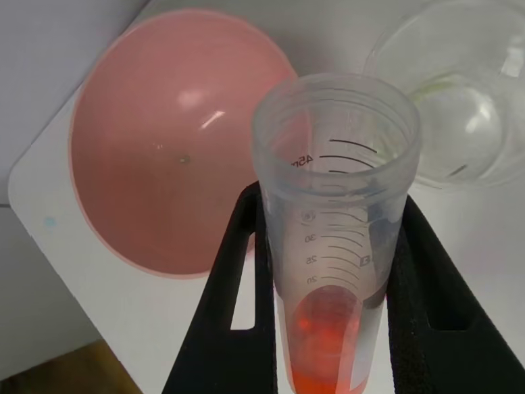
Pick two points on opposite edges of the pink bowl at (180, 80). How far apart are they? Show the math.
Real span ≈ 14.8 cm
Edges: (121, 257), (215, 12)
Span in the image = sqrt((215 - 121)^2 + (257 - 12)^2) = 262 px
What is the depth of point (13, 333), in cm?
62.6
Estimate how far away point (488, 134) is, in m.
0.271
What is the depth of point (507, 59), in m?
0.266
